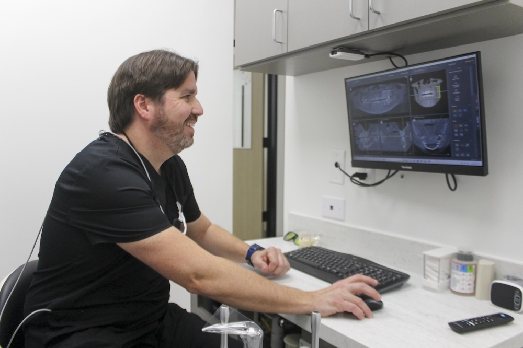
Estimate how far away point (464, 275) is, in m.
1.24
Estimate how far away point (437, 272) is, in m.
1.28
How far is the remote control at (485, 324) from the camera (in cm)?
100.5
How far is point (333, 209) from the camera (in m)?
1.79
